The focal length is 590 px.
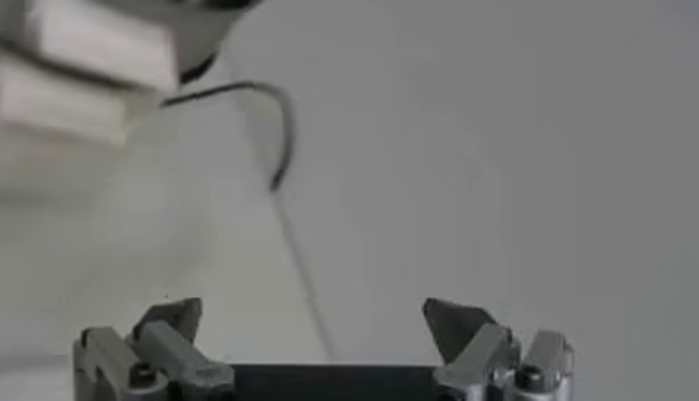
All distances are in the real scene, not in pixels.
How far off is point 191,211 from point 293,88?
23.5 centimetres

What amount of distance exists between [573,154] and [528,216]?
59mm

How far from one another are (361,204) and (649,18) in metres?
0.29

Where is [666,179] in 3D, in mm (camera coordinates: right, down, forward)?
(210, -15, 413)

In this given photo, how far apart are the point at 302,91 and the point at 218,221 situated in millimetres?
218

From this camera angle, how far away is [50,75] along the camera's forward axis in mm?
340

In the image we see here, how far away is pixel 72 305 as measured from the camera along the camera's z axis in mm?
388

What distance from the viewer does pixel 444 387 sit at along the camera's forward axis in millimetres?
153

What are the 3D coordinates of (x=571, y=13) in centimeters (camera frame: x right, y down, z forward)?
(18.0, -15.4, 49.0)

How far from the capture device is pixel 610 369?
16.25 inches

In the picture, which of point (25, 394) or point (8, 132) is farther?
point (8, 132)

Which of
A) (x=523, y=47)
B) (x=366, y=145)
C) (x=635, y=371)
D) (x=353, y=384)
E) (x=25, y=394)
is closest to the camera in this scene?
(x=353, y=384)

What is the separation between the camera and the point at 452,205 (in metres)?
0.54

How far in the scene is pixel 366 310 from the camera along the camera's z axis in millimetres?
575

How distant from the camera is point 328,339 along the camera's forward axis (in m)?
0.54

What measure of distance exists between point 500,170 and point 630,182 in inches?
4.18

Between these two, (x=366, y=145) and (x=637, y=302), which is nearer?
(x=637, y=302)

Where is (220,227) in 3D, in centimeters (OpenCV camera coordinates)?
(-11.6, 2.4, 51.3)

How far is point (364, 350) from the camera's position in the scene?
562 mm

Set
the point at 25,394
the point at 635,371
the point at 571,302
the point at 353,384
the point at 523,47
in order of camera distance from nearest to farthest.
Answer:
the point at 353,384 < the point at 25,394 < the point at 635,371 < the point at 571,302 < the point at 523,47

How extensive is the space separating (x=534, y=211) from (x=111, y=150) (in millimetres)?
346

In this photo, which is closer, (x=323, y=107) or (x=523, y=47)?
(x=523, y=47)

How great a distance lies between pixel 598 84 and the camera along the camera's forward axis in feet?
1.51
